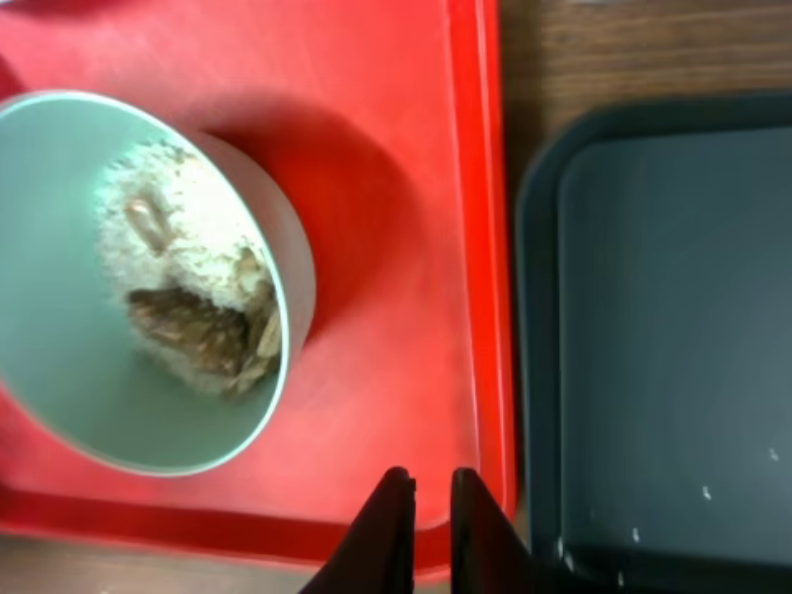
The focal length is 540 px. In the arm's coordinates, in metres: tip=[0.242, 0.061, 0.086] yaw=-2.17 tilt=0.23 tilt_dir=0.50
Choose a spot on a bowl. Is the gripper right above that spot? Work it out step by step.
Bowl: at (42, 315)
Going straight down, the gripper lands at: (483, 328)
Gap right in the picture ≈ -0.151 m
Gap up in the picture ≈ -0.003 m
Picture right, in the arm's axes = (cos(yaw), sin(yaw)) = (cos(-2.17), sin(-2.17)) = (-0.564, -0.826)
Picture up, in the arm's axes = (-sin(yaw), cos(yaw)) = (0.826, -0.564)
Move = gap right × picture right + gap up × picture up = -0.151 × (-0.564, -0.826) + (-0.003) × (0.826, -0.564) = (0.083, 0.126) m
Target = tip + move = (0.242, 0.061) + (0.083, 0.126) = (0.325, 0.187) m
Distance to move = √(0.083² + 0.126²) = 0.151 m
Lined up (within 0.02 m)? 0.151 ≥ 0.02, so no
